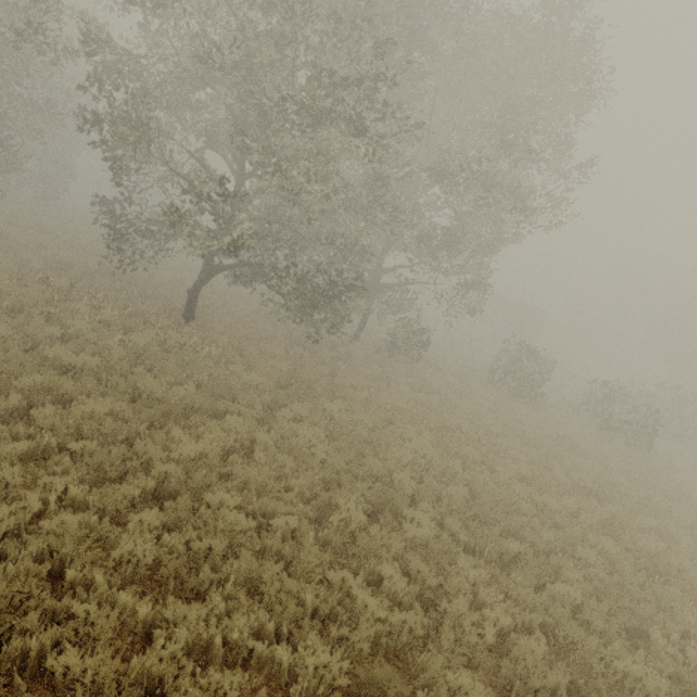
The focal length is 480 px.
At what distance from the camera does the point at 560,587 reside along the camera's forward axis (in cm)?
838

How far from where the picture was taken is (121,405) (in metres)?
9.17

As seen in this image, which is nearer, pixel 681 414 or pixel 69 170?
pixel 681 414

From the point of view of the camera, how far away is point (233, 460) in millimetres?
9208

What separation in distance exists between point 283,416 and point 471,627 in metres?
6.67

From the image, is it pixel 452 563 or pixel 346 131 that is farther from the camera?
pixel 346 131

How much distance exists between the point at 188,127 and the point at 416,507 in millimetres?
15587

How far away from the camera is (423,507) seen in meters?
10.0

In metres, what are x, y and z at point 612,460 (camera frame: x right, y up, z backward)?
(9.68, -4.08, -18.37)

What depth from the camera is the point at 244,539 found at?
22.6ft

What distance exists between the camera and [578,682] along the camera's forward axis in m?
6.89

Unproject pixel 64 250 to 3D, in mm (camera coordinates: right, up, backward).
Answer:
(-12980, 4480, -20872)

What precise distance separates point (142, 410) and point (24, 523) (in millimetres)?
4071

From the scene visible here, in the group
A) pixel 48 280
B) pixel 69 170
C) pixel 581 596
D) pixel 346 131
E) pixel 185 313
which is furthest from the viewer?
pixel 69 170

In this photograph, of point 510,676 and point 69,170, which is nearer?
point 510,676

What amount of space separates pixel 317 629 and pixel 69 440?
4.92 m

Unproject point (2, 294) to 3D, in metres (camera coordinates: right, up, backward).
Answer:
(-10.06, 1.59, -13.24)

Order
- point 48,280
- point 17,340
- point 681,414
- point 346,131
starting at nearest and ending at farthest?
1. point 17,340
2. point 346,131
3. point 48,280
4. point 681,414

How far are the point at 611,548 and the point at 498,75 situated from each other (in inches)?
662

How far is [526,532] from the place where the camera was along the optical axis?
10.1 metres
